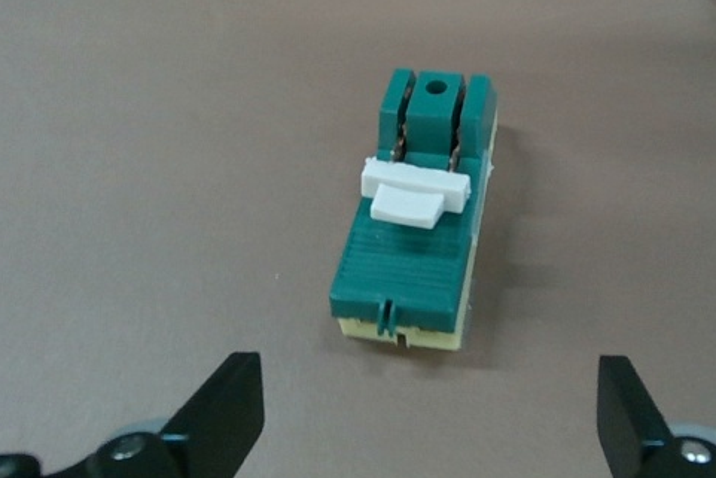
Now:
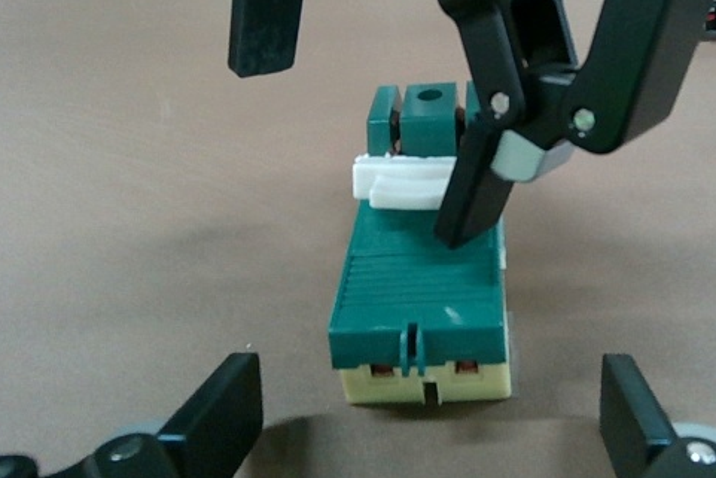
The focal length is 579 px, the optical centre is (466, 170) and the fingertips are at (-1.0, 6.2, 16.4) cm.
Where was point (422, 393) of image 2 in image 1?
[395, 339]
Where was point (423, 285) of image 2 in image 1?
[402, 268]
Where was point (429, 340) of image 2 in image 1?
[400, 312]
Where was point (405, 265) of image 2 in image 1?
[392, 248]
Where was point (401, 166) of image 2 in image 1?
[399, 177]
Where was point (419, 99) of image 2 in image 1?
[426, 90]
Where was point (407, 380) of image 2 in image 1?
[384, 330]
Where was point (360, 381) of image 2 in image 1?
[352, 325]
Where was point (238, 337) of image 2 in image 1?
[271, 267]
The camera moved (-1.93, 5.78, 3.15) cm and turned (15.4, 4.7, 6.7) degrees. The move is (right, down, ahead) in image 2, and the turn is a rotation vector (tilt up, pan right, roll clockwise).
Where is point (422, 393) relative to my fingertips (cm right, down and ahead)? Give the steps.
In image 1: (395, 339)
Lens distortion: small
Corrected for the turn = (395, 339) rotated by (-15.4, -4.7, -6.7) degrees = (367, 542)
Parallax in y = 542 - 393 = 149 px
Pixels from centre = 542 - 170 = 372 px
Depth = (focal length · move down - pixels from centre · move ahead) / parallax = (579 · 5.78 - 372 · 3.15) / 149 = (3346.62 - 1171.8) / 149 = 2174.82 / 149 = 14.6 cm
Right of the camera = (x - centre x) · depth / focal length = (422 - 466) · 14.6 / 579 = -1.1 cm
Down from the camera = (y - centre y) · depth / focal length = (393 - 170) · 14.6 / 579 = 5.6 cm
From the fingertips = (right, down, depth) - fingertips = (-1.1, 5.6, 14.6) - (-1.0, 6.2, 16.4) = (-0.1, -0.6, -1.8) cm
Between the fingers? yes
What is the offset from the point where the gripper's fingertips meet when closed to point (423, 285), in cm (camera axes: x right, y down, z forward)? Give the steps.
In image 1: (402, 268)
Lens distortion: small
Corrected for the turn = (402, 268) rotated by (-15.4, -4.7, -6.7) degrees = (368, 453)
Parallax in y = 453 - 285 = 168 px
Pixels from centre = 453 - 170 = 283 px
Depth = (focal length · move down - pixels from centre · move ahead) / parallax = (579 · 5.78 - 283 · 3.15) / 168 = (3346.62 - 891.45) / 168 = 2455.17 / 168 = 14.6 cm
Right of the camera = (x - centre x) · depth / focal length = (423 - 466) · 14.6 / 579 = -1.1 cm
Down from the camera = (y - centre y) · depth / focal length = (285 - 170) · 14.6 / 579 = 2.9 cm
From the fingertips = (right, down, depth) - fingertips = (-1.1, 2.9, 14.6) - (-1.0, 6.2, 16.4) = (-0.1, -3.3, -1.8) cm
Between the fingers? no
